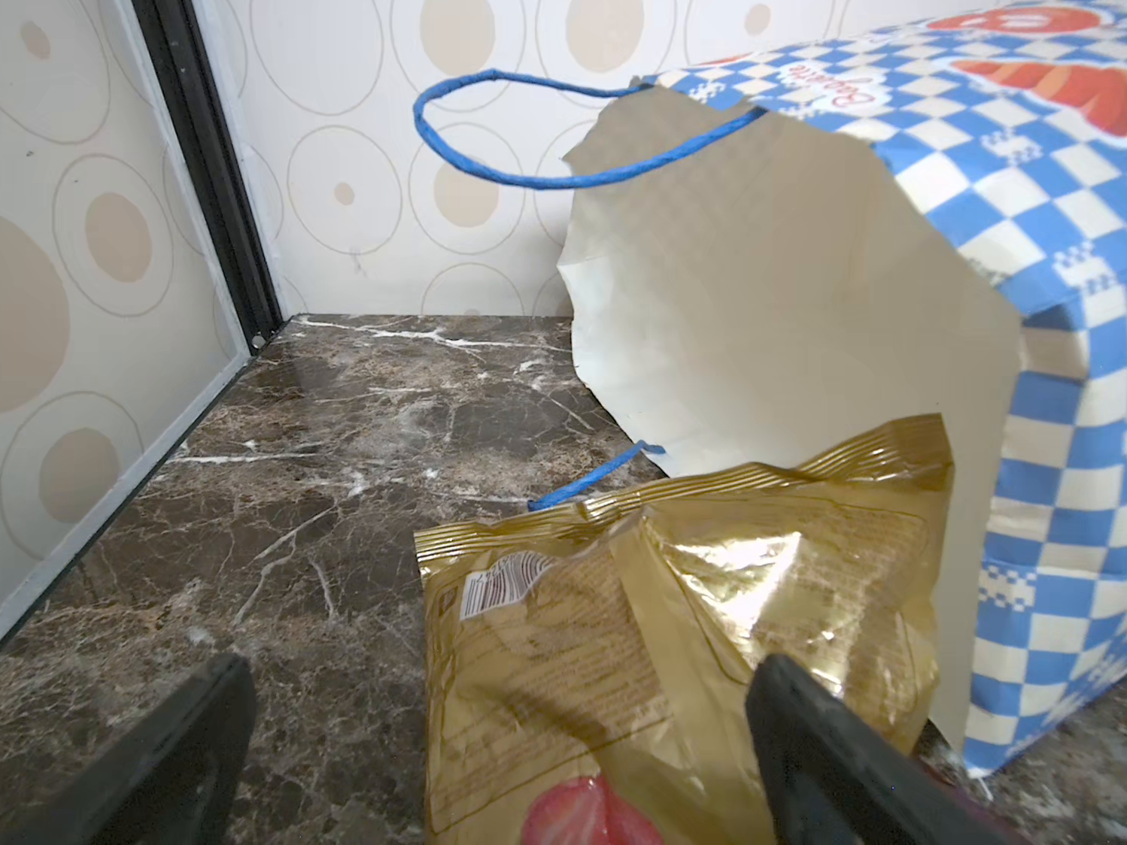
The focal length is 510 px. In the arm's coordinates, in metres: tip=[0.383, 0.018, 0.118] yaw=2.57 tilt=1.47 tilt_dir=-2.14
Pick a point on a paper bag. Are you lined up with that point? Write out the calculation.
Paper bag: at (1027, 147)
Where the gripper would land if lowered straight down: (505, 837)
Error right in the image: about 0.139 m
Error up in the image: about 0.089 m
Image right, in the arm's axes = (cos(yaw), sin(yaw)) = (cos(2.57), sin(2.57)) = (-0.841, 0.541)
Image up, in the arm's axes = (-sin(yaw), cos(yaw)) = (-0.541, -0.841)
Move = error right * image right + error up * image up = 0.139 * (-0.841, 0.541) + 0.089 * (-0.541, -0.841) = (-0.165, 0.000) m
New position = tip + move = (0.383, 0.018) + (-0.165, 0.000) = (0.218, 0.018) m
Distance to move = sqrt((-0.165)^2 + 0.000^2) = 0.165 m
Lined up (within 0.02 m)? 0.165 >= 0.02, so no
